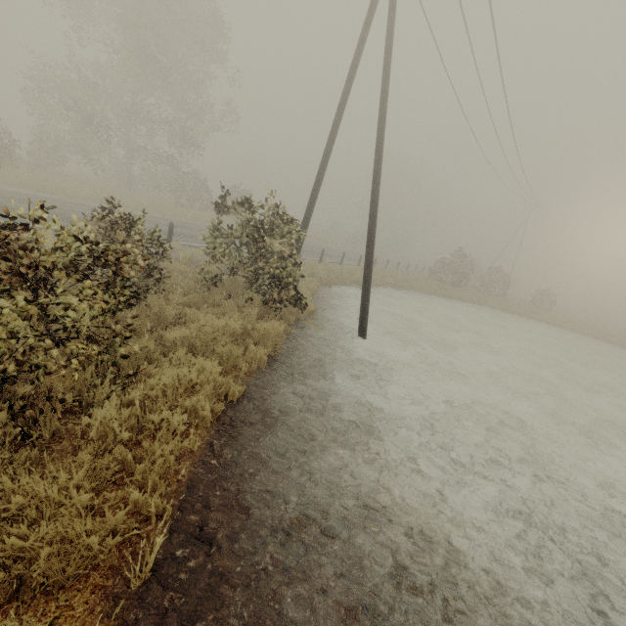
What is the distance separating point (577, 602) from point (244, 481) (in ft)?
13.1

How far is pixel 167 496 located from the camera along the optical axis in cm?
318

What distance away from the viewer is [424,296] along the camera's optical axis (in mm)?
21875

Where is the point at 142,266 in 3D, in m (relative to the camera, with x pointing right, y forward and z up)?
(-2.05, 3.76, 0.56)

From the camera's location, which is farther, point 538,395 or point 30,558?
point 538,395

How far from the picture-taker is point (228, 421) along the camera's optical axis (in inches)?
177

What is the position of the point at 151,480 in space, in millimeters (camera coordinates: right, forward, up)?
(-1576, 3047, -1633)

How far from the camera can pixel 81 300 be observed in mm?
3420

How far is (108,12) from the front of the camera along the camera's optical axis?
2409 cm

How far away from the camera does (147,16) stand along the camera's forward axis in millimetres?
21797

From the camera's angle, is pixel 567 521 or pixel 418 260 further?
pixel 418 260

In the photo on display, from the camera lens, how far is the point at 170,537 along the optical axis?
284 cm

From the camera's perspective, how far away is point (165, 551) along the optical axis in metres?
2.73

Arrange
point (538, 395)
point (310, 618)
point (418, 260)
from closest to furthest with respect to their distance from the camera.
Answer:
point (310, 618)
point (538, 395)
point (418, 260)

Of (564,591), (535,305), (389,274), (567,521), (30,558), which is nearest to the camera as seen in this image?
(30,558)

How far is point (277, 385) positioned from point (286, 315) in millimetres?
3277

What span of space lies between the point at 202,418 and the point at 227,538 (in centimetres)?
156

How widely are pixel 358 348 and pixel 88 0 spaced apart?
106ft

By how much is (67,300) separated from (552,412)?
442 inches

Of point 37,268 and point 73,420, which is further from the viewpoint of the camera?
point 73,420

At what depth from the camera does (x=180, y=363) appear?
5.09 metres

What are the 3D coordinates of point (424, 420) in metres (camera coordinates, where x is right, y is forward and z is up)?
(2.22, 6.27, -2.14)
